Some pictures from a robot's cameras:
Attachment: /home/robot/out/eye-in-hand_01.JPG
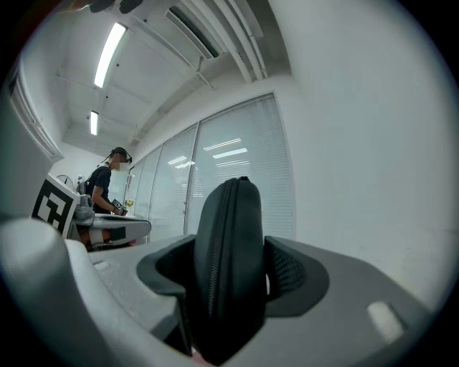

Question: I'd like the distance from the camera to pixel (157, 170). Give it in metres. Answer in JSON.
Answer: {"result_m": 1.85}

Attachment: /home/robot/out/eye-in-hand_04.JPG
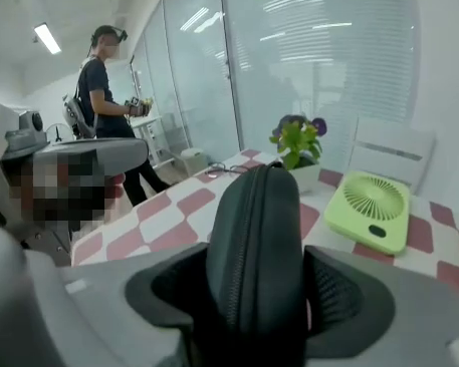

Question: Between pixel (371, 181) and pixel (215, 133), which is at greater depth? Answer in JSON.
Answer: {"result": "pixel (215, 133)"}

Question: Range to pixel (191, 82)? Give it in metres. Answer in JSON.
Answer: {"result_m": 1.40}

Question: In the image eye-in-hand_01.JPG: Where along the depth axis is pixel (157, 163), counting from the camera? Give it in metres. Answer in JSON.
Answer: {"result_m": 1.93}

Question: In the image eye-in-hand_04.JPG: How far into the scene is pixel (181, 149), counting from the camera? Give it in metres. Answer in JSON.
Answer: {"result_m": 2.50}

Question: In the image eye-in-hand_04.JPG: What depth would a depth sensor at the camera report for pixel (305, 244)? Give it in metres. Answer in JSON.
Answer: {"result_m": 0.20}

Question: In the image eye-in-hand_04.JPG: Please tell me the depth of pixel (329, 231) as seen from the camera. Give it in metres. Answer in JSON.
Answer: {"result_m": 0.20}

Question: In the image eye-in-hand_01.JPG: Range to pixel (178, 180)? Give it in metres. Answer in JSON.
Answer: {"result_m": 1.40}

